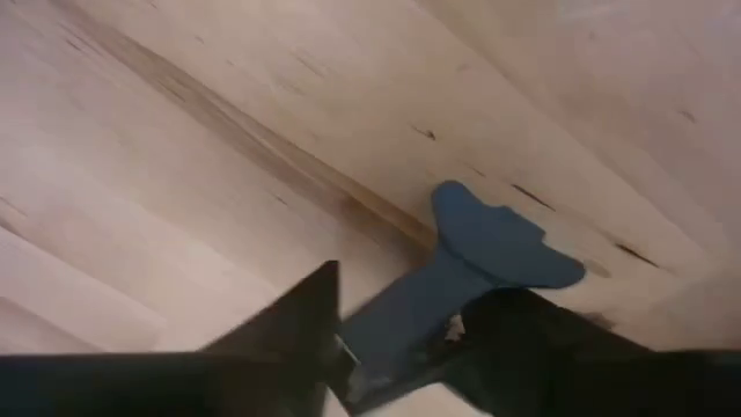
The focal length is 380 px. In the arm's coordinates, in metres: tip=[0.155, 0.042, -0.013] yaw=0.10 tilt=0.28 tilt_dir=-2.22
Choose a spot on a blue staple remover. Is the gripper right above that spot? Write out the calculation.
Blue staple remover: at (492, 248)
Where the gripper would land: (403, 274)
Offset right in the image ≈ 0.022 m
Offset up in the image ≈ 0.019 m
Image right, in the arm's axes = (cos(yaw), sin(yaw)) = (cos(0.10), sin(0.10)) = (0.995, 0.100)
Image up, in the arm's axes = (-sin(yaw), cos(yaw)) = (-0.100, 0.995)
Move = offset right · image right + offset up · image up = 0.022 · (0.995, 0.100) + 0.019 · (-0.100, 0.995) = (0.020, 0.021) m
Goal = tip + move = (0.155, 0.042) + (0.020, 0.021) = (0.175, 0.063) m
Length of the move = √(0.020² + 0.021²) = 0.029 m
Lined up (within 0.02 m)? 0.029 ≥ 0.02, so no
